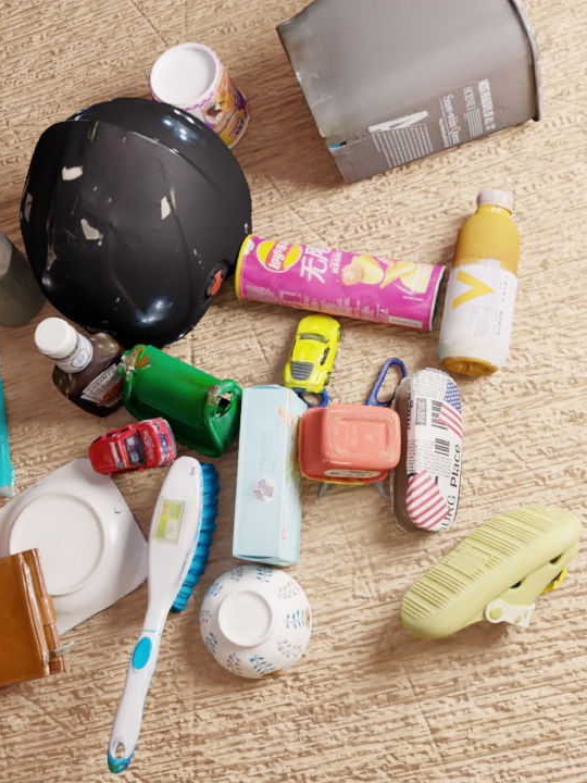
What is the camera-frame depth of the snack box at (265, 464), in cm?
100.8
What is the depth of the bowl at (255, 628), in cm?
98.7
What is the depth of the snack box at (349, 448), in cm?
98.0
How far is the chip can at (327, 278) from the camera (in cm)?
105.5
